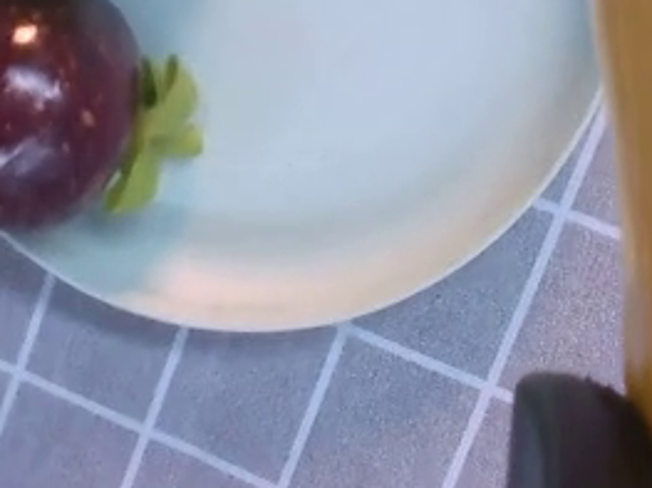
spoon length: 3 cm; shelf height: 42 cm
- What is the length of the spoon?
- The spoon is 3 cm long.
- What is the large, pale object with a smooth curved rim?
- It is a plate.
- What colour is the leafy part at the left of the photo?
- Green
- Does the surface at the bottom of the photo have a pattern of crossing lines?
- Yes, it has pale lines crossing to form a grid.
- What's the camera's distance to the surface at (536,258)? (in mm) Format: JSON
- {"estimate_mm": 367}
